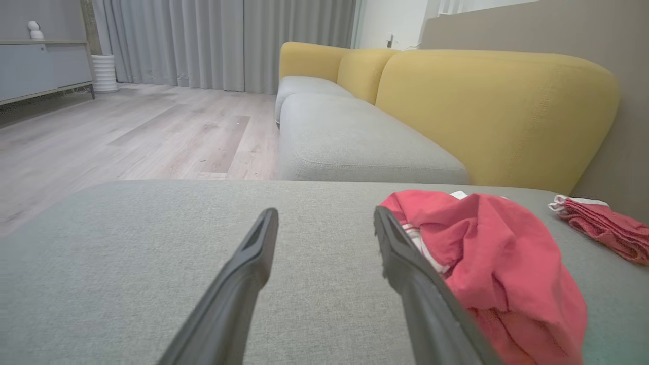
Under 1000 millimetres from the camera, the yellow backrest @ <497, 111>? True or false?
true

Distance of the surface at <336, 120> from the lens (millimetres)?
937 millimetres

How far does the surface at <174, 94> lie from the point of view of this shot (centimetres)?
282.8 centimetres

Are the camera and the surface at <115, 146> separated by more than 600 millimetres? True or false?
true

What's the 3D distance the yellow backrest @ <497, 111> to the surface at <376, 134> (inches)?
14.0 inches

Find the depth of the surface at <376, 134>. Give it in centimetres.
82.3 centimetres

